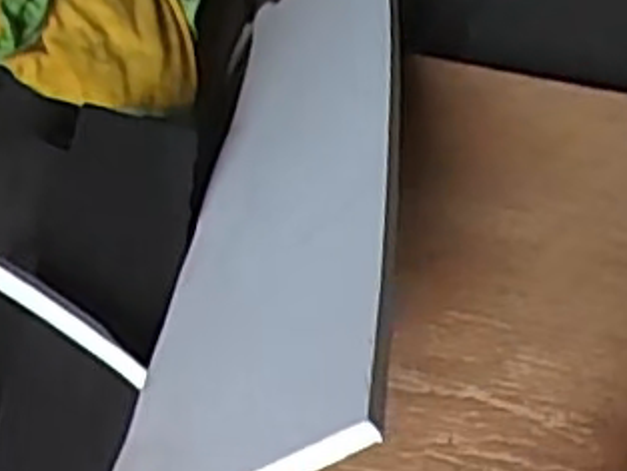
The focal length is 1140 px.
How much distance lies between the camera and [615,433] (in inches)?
22.46

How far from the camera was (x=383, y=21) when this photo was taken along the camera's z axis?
764 mm

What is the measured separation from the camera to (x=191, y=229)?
0.674 meters

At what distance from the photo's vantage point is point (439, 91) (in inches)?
28.42

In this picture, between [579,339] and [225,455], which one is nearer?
[225,455]

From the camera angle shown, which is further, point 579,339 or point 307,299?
point 579,339

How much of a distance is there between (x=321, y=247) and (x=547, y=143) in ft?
0.655

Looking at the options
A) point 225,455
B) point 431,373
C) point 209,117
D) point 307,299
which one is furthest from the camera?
point 209,117

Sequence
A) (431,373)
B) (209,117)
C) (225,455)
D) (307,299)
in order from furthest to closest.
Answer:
(209,117)
(431,373)
(307,299)
(225,455)

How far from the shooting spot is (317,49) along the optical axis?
0.798 metres

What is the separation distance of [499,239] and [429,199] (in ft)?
0.152

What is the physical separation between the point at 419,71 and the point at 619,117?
0.128 m

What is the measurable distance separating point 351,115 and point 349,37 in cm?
12.0

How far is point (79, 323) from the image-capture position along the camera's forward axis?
58.4cm

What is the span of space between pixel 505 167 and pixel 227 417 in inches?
11.06

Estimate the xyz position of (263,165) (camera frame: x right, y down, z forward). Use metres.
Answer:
(-0.031, -0.042, 0.691)

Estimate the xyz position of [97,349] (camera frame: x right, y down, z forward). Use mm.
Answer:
(-111, 59, 583)

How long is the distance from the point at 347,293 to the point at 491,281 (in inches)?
5.32

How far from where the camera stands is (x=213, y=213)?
67.4 cm

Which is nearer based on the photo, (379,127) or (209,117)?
(379,127)

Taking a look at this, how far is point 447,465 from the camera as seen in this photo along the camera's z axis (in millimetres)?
566

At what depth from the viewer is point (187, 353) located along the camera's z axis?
0.544 metres

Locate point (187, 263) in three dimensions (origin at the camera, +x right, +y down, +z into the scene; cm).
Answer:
(-7.0, 1.6, 63.1)
